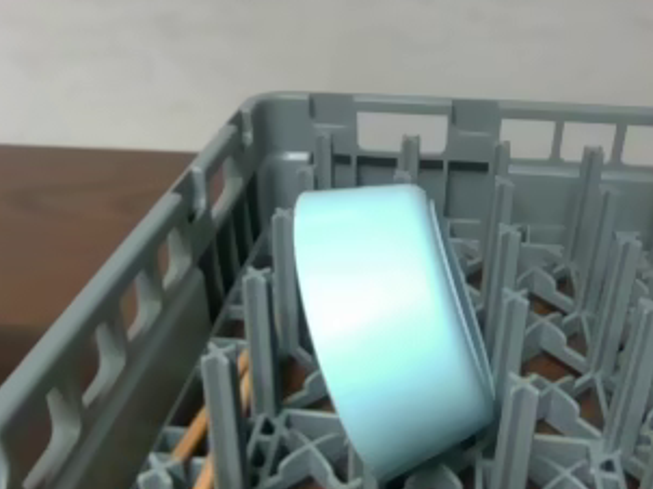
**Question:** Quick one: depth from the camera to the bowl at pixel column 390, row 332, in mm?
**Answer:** Looks like 230 millimeters.

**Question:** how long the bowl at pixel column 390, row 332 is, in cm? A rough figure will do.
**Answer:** Probably 10 centimeters.

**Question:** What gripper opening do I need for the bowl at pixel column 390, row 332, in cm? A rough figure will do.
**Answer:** 6 centimeters wide.

